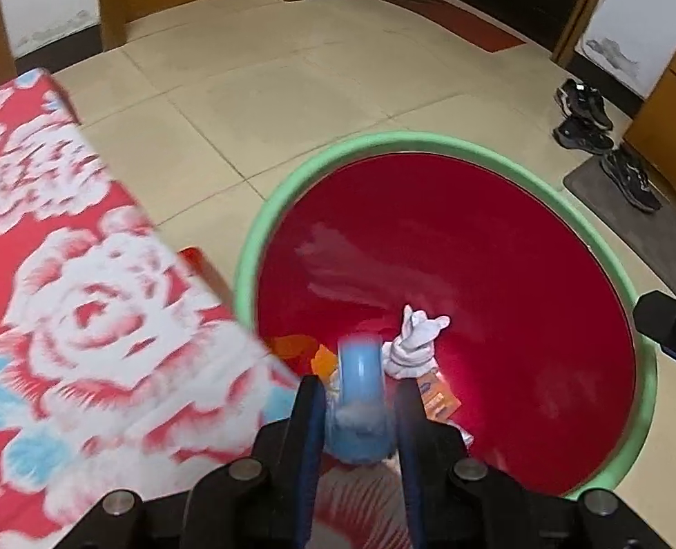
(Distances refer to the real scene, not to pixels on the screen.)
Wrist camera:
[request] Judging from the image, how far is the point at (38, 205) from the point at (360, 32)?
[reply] Close to 67.5in.
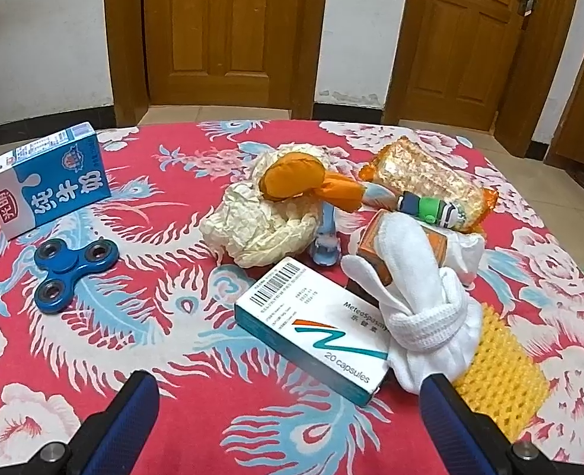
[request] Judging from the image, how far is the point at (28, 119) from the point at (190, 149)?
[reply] Close to 73.6in.
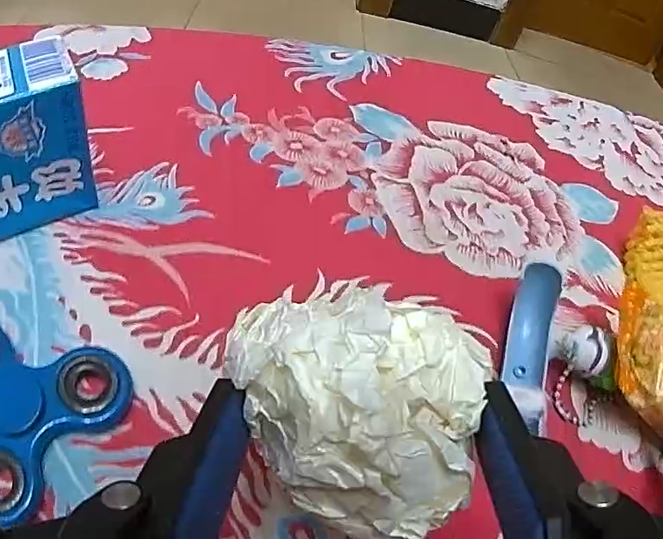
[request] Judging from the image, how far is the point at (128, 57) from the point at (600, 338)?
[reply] Close to 11.1in.
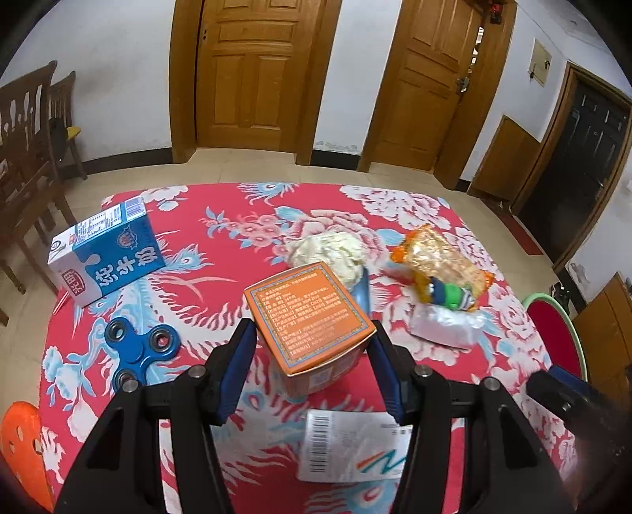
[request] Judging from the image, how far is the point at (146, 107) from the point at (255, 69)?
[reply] Close to 30.7in.
